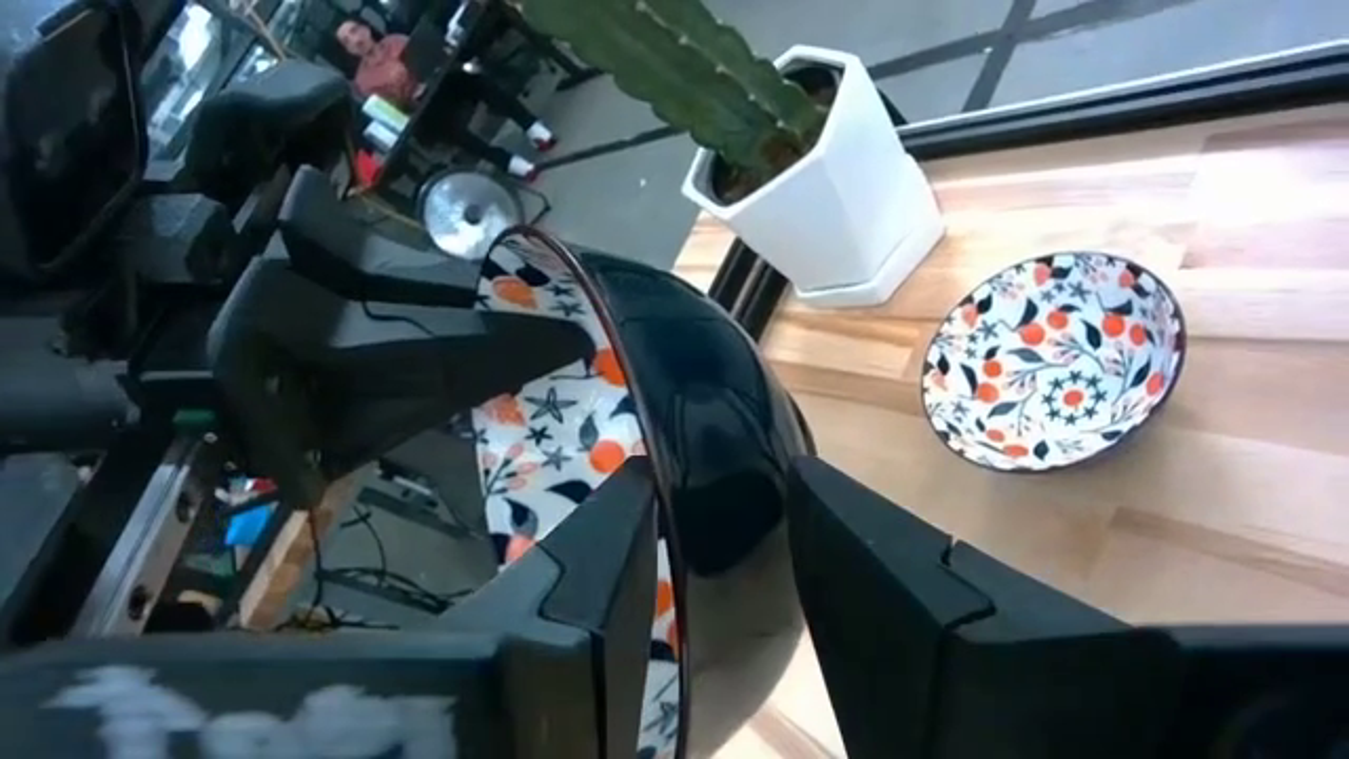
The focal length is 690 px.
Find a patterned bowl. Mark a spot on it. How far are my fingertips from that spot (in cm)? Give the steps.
Where the fingertips would meet: pixel (739, 495), depth ≈ 10.9 cm
Patterned bowl: pixel (1057, 351), depth ≈ 37.5 cm
Forward = object depth − fingertip depth = 37.5 − 10.9 = 26.6 cm
Right of the fingertips ≈ 20.1 cm
Down from the fingertips ≈ -3.4 cm
Total distance = √(forward² + right² + down²) = √(26.6² + 20.1² + (-3.4)²) = 33.5 cm
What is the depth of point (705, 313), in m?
0.128
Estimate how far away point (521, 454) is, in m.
0.199
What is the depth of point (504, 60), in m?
4.410
